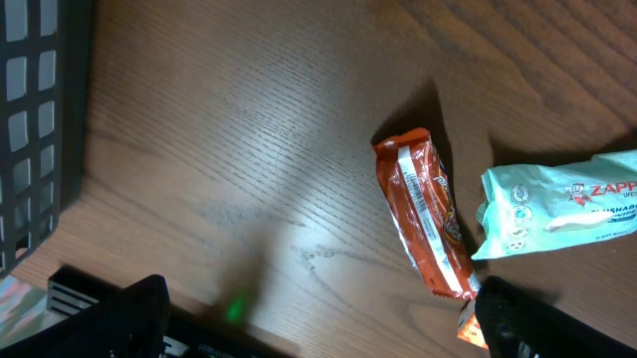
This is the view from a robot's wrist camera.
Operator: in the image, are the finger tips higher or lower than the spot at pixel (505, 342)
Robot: In the image, the finger tips appear higher than the spot at pixel (505, 342).
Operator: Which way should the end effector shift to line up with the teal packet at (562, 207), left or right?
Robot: From what I can see, right.
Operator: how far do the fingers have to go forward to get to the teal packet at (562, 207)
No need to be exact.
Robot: 11 cm more.
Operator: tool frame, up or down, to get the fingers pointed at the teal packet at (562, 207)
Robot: It's down.
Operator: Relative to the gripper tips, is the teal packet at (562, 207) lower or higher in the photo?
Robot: The teal packet at (562, 207) is higher in the photo.
